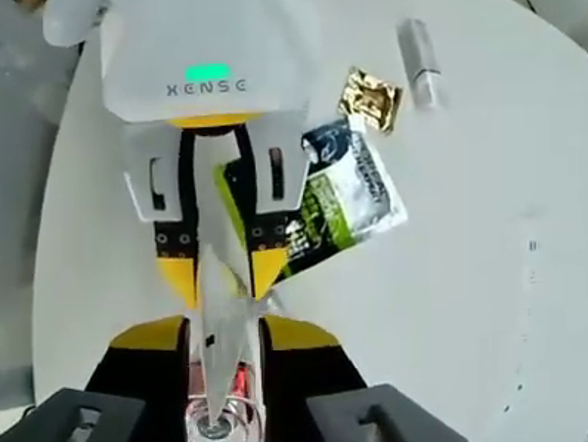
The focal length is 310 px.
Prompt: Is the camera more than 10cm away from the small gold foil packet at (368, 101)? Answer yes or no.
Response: Yes

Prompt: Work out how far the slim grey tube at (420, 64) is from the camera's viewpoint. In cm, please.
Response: 31cm

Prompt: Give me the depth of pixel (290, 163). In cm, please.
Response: 15cm

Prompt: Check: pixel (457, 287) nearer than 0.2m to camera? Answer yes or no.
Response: No

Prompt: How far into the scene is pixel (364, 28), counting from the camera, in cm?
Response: 33cm

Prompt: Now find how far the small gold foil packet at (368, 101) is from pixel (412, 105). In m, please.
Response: 0.06m

